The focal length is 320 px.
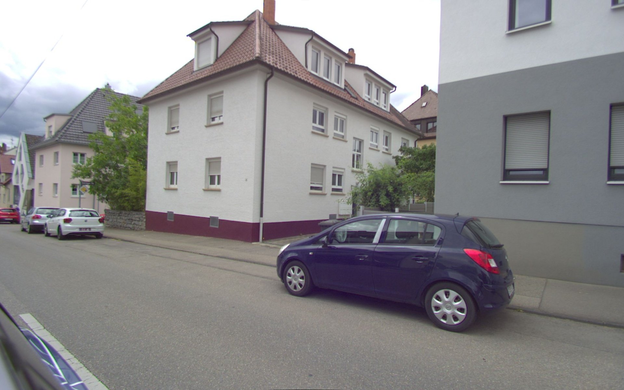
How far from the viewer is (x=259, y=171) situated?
1300cm

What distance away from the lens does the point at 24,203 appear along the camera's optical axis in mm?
40308

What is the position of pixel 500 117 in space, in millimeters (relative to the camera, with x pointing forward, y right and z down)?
(7200, 4307, -1642)

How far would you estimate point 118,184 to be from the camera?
64.5ft

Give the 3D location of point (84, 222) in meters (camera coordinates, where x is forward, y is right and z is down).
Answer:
(14.91, -10.21, 1.29)

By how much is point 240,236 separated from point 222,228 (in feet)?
4.11

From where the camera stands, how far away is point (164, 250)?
1189 cm

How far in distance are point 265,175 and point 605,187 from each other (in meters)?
10.3

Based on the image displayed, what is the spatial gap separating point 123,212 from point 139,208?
2.02 m

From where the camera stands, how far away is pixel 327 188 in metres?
16.6

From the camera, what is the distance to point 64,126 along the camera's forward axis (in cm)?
3164

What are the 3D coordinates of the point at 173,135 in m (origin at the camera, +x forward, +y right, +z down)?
(16.92, -7.00, -2.97)

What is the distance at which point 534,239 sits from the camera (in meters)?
6.88

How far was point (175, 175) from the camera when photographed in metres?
17.2

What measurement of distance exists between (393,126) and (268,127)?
1176 cm

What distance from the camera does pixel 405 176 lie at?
10194mm

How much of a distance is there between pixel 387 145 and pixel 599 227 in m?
16.5

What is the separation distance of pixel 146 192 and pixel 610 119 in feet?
64.9

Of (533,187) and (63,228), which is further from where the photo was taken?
(63,228)

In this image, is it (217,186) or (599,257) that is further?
(217,186)

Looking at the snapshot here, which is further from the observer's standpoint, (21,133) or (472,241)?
(21,133)

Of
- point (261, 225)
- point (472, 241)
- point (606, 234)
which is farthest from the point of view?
point (261, 225)

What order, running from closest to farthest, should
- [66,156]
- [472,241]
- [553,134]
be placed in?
[472,241] < [553,134] < [66,156]
